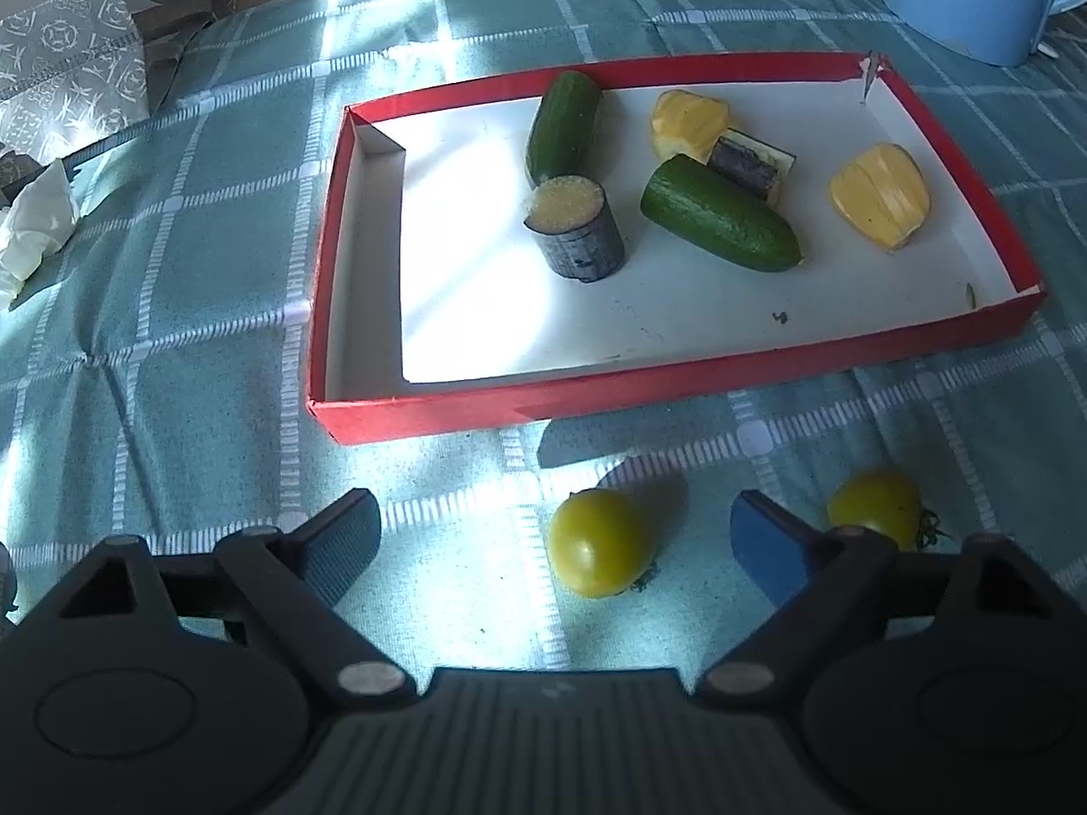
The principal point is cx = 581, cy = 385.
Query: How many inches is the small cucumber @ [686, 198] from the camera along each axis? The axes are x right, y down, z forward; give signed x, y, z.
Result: (2.2, -2.4, 10.2)
